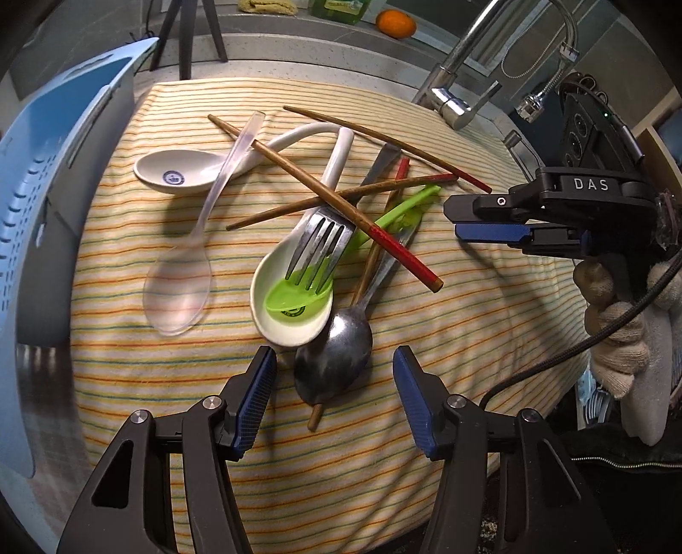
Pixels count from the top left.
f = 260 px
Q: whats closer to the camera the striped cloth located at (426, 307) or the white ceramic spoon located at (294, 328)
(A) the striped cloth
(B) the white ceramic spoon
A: (B) the white ceramic spoon
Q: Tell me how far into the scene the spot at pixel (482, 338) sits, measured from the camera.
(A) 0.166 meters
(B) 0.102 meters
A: (A) 0.166 meters
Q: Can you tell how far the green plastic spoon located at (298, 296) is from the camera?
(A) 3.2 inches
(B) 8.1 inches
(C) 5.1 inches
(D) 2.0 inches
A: (C) 5.1 inches
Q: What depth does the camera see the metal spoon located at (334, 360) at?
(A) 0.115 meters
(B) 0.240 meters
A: (A) 0.115 meters
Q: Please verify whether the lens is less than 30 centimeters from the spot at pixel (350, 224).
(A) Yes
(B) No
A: (A) Yes
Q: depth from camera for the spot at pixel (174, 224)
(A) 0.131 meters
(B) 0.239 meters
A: (A) 0.131 meters
